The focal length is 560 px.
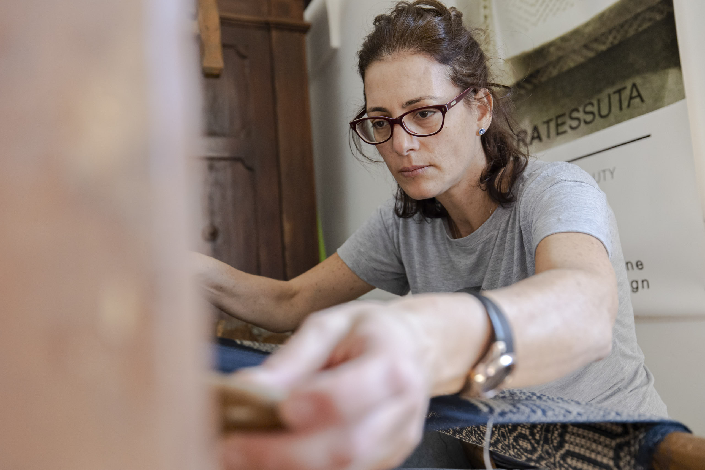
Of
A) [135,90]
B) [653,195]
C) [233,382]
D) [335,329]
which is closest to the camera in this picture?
[135,90]

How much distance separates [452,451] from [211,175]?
1.43 m

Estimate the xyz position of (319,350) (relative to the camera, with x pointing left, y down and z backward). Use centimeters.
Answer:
(2, 6, -31)

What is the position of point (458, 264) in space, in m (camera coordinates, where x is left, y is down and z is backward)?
(-0.21, 0.06, -1.13)

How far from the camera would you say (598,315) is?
56 cm

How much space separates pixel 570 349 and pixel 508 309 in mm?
97

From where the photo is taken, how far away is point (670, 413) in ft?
4.08

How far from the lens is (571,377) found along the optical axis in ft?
3.04

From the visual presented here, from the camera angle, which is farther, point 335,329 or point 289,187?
point 289,187

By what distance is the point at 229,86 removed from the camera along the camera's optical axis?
218 cm

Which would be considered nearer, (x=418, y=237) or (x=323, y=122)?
(x=418, y=237)

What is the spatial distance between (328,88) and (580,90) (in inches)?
48.8

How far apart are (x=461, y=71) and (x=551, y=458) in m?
0.77

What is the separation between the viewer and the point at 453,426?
0.58 meters

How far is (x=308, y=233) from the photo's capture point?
7.24ft

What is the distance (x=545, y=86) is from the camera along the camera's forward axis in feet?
4.74

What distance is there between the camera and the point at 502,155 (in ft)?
3.66

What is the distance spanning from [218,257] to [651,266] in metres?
1.45

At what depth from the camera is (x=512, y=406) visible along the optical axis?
0.49 meters

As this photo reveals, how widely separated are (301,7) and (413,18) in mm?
1323

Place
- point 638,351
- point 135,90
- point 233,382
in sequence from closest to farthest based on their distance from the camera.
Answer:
point 135,90 → point 233,382 → point 638,351

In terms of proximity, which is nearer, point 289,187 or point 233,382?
point 233,382

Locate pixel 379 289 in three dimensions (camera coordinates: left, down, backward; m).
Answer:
(-0.10, 0.20, -2.04)
